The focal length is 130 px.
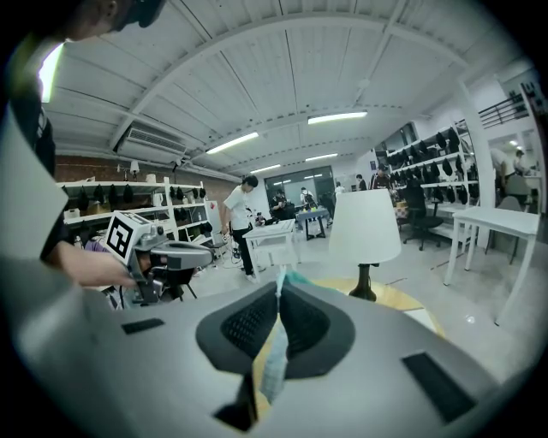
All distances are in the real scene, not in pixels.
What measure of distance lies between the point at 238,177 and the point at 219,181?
92.2 centimetres

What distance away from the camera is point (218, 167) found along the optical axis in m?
4.518

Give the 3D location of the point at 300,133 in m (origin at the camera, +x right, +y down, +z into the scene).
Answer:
(0.582, -2.374, 3.192)

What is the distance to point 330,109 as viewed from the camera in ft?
7.203

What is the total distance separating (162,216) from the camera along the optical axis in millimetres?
2121

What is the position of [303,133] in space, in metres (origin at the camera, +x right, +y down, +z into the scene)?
(0.693, -2.405, 3.267)

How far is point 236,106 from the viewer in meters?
1.815

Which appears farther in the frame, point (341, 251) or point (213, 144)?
point (213, 144)

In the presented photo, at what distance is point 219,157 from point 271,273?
150.86 inches

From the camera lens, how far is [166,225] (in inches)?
74.20

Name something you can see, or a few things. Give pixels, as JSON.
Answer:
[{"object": "pouch fabric", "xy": [276, 341]}]

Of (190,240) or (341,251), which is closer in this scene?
(341,251)

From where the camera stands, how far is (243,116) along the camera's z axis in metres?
2.139

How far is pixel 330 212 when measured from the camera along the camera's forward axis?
11.753 feet

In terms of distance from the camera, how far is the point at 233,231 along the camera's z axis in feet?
5.855

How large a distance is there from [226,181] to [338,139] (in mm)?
4715

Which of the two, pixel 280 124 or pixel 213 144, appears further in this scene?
pixel 213 144

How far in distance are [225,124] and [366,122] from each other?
11.886ft
